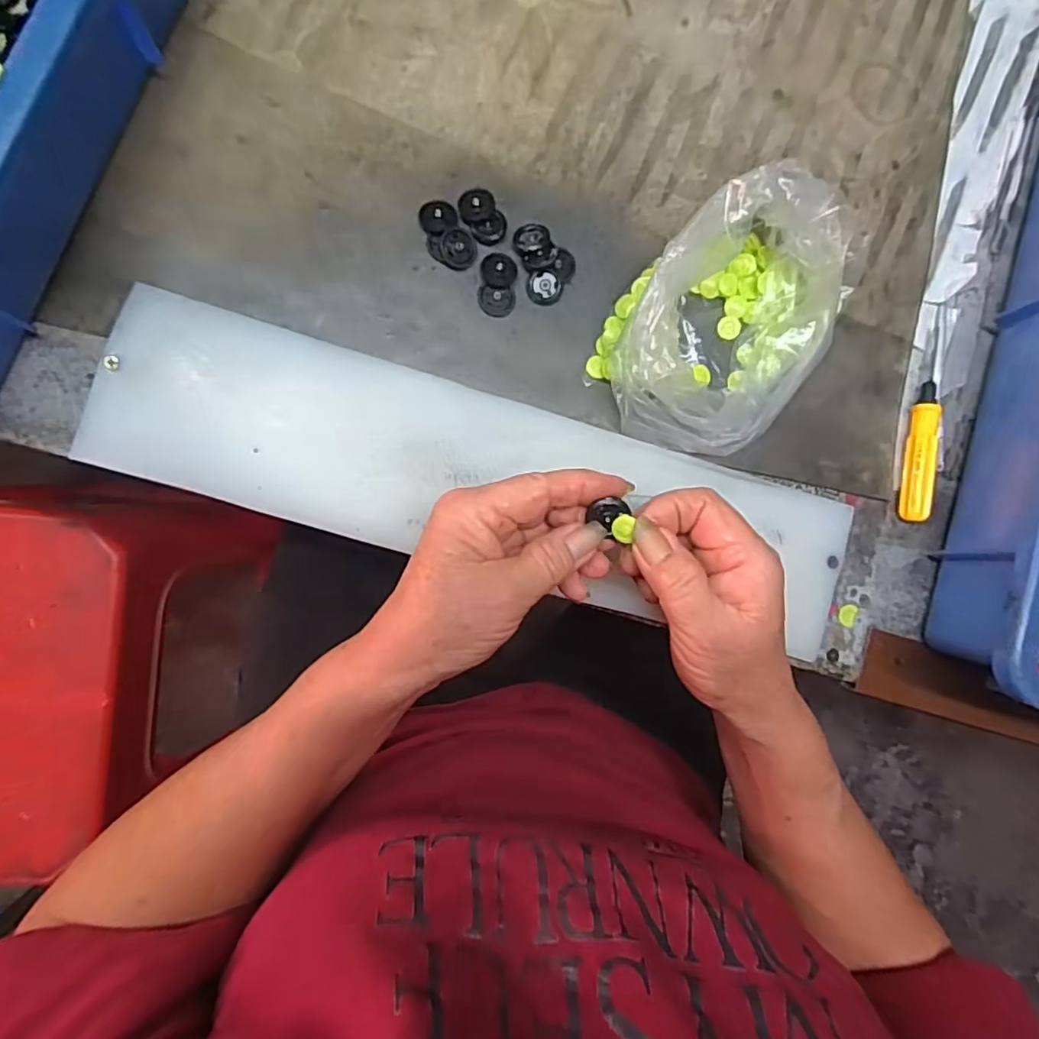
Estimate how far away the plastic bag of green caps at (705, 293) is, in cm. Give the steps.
Opposite edges: (831, 187), (633, 437)
True size across the view ≈ 17.0 cm
Apparent size = √((831 − 633)² + (437 − 187)²) = 319 px
Focal length ≈ 600 px
Distance from the camera = focal length × true size / apparent size = 600 × 17.0 / 319 = 32.0 cm
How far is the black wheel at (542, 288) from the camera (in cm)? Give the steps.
Opposite edges: (525, 286), (564, 286)
True size across the view ≈ 2.1 cm
Apparent size = 564 − 525 = 39 px
Distance from the camera = focal length × true size / apparent size = 600 × 2.1 / 39 = 32.3 cm
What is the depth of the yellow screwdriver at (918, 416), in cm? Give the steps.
Opposite edges: (938, 309), (913, 524)
True size across the view ≈ 13.0 cm
Apparent size = √((938 − 913)² + (524 − 309)²) = 216 px
Distance from the camera = focal length × true size / apparent size = 600 × 13.0 / 216 = 36.1 cm
